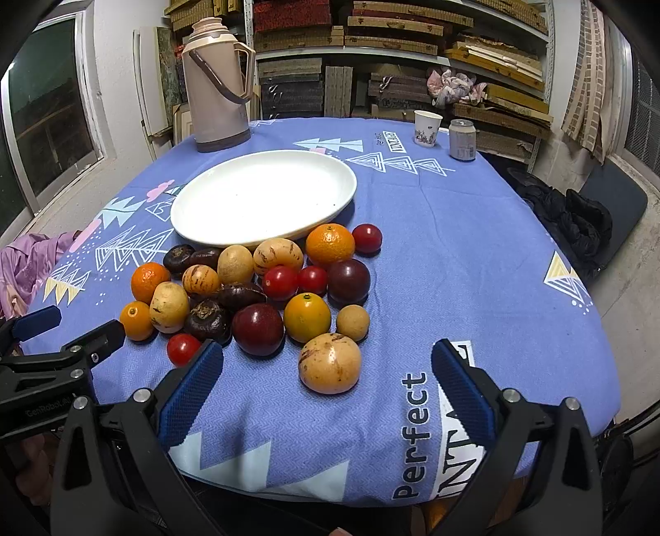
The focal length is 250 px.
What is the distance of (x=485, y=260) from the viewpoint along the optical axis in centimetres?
26.0

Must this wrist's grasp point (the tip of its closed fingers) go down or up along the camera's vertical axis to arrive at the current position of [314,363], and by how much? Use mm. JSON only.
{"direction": "down", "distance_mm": 22}

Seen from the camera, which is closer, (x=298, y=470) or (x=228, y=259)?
(x=298, y=470)

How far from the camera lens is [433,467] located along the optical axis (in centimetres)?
12.0

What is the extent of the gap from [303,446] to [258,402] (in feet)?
0.152

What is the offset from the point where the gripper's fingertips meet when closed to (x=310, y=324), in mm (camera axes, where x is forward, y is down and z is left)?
(52, 2, 12)

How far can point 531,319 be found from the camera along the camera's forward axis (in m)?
0.197

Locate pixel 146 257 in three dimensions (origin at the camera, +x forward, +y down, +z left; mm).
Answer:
(278, -19, 240)

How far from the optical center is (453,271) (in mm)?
249

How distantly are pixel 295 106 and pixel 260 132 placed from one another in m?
0.936

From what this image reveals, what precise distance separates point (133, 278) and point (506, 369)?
35.7 centimetres

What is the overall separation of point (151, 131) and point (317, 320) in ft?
5.897

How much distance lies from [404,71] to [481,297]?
4.992 feet

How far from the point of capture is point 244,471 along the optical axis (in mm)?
123

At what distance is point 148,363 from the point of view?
0.573 ft

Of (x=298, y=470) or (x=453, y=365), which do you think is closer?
(x=453, y=365)

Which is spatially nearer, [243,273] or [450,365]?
[450,365]

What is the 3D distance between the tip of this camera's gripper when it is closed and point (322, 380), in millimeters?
39

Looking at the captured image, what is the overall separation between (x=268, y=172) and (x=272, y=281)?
26.8 cm

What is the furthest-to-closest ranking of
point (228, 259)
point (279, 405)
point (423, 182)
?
1. point (423, 182)
2. point (228, 259)
3. point (279, 405)

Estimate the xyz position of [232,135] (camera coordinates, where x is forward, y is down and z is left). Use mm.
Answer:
(555, -350, 242)

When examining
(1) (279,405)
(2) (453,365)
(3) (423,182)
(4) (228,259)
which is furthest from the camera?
(3) (423,182)

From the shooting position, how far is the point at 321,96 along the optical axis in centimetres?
126.6

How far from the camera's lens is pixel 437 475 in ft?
0.380

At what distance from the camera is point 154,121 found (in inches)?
46.45

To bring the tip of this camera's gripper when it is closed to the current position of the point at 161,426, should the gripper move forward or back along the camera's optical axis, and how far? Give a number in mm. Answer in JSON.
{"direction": "back", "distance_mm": 76}

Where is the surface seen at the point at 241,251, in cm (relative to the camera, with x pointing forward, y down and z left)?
(22.1, -1.8, 7.6)
